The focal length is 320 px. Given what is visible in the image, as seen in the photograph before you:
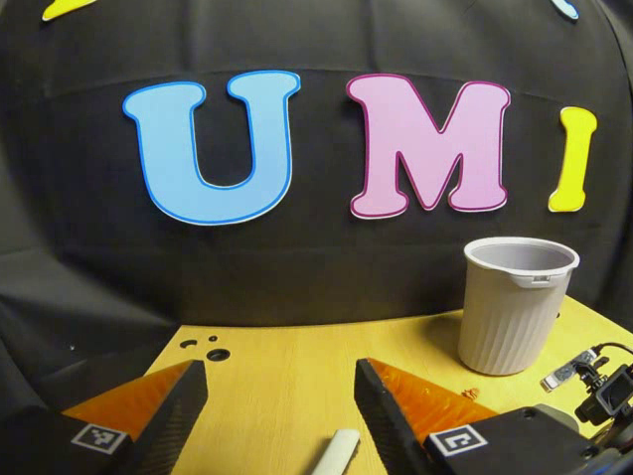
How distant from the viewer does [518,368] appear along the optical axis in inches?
19.09

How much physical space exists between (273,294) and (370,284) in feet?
0.68

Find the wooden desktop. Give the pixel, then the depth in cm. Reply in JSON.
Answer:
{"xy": [278, 373], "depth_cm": 56.7}

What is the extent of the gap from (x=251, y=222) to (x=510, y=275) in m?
0.48

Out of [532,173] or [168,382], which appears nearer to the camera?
[168,382]

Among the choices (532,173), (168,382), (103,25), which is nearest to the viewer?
(168,382)

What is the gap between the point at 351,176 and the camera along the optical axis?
22.82 inches

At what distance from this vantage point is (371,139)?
1.829 feet

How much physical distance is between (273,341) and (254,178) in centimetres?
40.8

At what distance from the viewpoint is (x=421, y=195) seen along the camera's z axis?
0.60 m

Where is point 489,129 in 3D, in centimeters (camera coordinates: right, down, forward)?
(36.8, -24.3, 55.7)

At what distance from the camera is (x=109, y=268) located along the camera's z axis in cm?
61.2

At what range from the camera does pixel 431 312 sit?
0.73 meters

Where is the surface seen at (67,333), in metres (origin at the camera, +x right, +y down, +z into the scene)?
(-0.613, 0.291, 0.585)

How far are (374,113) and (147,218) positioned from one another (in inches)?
19.67

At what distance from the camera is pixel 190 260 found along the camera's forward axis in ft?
2.04

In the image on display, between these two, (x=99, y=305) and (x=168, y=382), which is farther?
(x=99, y=305)

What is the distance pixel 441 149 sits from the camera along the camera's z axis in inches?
22.40
